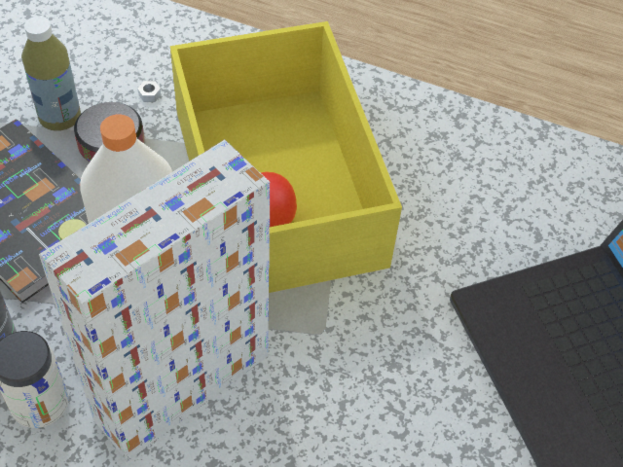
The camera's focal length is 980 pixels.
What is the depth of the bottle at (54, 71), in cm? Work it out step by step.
True size ≈ 5.2 cm
Edges: (27, 78), (70, 68)
Apparent size = √((70 − 27)² + (78 − 68)²) = 44 px
Distance = focal length × true size / apparent size = 980 × 5.2 / 44 = 115.8 cm
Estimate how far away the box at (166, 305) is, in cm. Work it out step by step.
True size ≈ 21.1 cm
Edges: (75, 362), (269, 242)
Apparent size = √((269 − 75)² + (362 − 242)²) = 228 px
Distance = focal length × true size / apparent size = 980 × 21.1 / 228 = 90.7 cm
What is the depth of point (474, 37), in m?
2.54
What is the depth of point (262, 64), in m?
1.26
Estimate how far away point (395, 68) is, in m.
2.47
